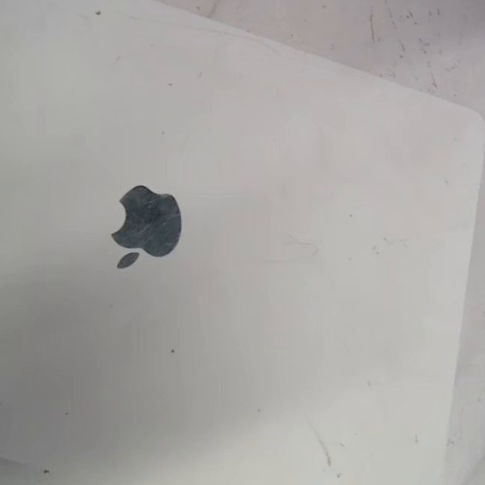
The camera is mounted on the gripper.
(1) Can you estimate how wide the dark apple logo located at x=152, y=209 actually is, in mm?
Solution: 26 millimetres.
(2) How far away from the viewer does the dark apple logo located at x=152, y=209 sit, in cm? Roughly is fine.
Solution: 23 centimetres.
